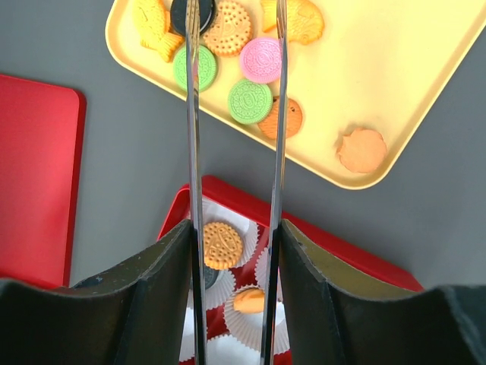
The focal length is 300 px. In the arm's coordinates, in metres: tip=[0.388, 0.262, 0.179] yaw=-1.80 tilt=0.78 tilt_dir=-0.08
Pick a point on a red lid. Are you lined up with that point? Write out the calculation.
Red lid: at (41, 114)
Going straight down, the gripper lands at: (261, 189)
Error right in the picture ≈ -0.247 m
Error up in the picture ≈ 0.079 m
Picture right, in the arm's axes = (cos(yaw), sin(yaw)) = (cos(-1.80), sin(-1.80)) = (-0.227, -0.974)
Picture up, in the arm's axes = (-sin(yaw), cos(yaw)) = (0.974, -0.227)
Move = error right · picture right + error up · picture up = -0.247 · (-0.227, -0.974) + 0.079 · (0.974, -0.227) = (0.133, 0.223) m
Goal = tip + move = (0.388, 0.262) + (0.133, 0.223) = (0.521, 0.485) m
Length of the move = √(0.133² + 0.223²) = 0.260 m
Lined up (within 0.02 m)? 0.260 ≥ 0.02, so no
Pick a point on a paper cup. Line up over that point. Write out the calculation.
Paper cup: at (244, 326)
Going straight down, the gripper lands at: (261, 189)
Error right in the picture ≈ -0.016 m
Error up in the picture ≈ -0.144 m
Picture right, in the arm's axes = (cos(yaw), sin(yaw)) = (cos(-1.80), sin(-1.80)) = (-0.227, -0.974)
Picture up, in the arm's axes = (-sin(yaw), cos(yaw)) = (0.974, -0.227)
Move = error right · picture right + error up · picture up = -0.016 · (-0.227, -0.974) + (-0.144) · (0.974, -0.227) = (-0.137, 0.048) m
Goal = tip + move = (0.388, 0.262) + (-0.137, 0.048) = (0.251, 0.310) m
Length of the move = √((-0.137)² + 0.048²) = 0.145 m
Lined up to begin with (within 0.02 m)? 0.145 ≥ 0.02, so no
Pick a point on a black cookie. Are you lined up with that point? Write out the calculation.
Black cookie: at (206, 18)
Going straight down, the gripper lands at: (261, 189)
Error right in the picture ≈ -0.049 m
Error up in the picture ≈ 0.157 m
Picture right, in the arm's axes = (cos(yaw), sin(yaw)) = (cos(-1.80), sin(-1.80)) = (-0.227, -0.974)
Picture up, in the arm's axes = (-sin(yaw), cos(yaw)) = (0.974, -0.227)
Move = error right · picture right + error up · picture up = -0.049 · (-0.227, -0.974) + 0.157 · (0.974, -0.227) = (0.164, 0.012) m
Goal = tip + move = (0.388, 0.262) + (0.164, 0.012) = (0.552, 0.274) m
Length of the move = √(0.164² + 0.012²) = 0.164 m
Lined up (within 0.02 m)? 0.164 ≥ 0.02, so no
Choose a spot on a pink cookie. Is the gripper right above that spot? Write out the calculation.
Pink cookie: at (260, 58)
Going straight down, the gripper lands at: (261, 189)
Error right in the picture ≈ 0.000 m
Error up in the picture ≈ 0.123 m
Picture right, in the arm's axes = (cos(yaw), sin(yaw)) = (cos(-1.80), sin(-1.80)) = (-0.227, -0.974)
Picture up, in the arm's axes = (-sin(yaw), cos(yaw)) = (0.974, -0.227)
Move = error right · picture right + error up · picture up = 0.000 · (-0.227, -0.974) + 0.123 · (0.974, -0.227) = (0.120, -0.028) m
Goal = tip + move = (0.388, 0.262) + (0.120, -0.028) = (0.508, 0.234) m
Length of the move = √(0.120² + (-0.028)²) = 0.123 m
Lined up (within 0.02 m)? 0.123 ≥ 0.02, so no
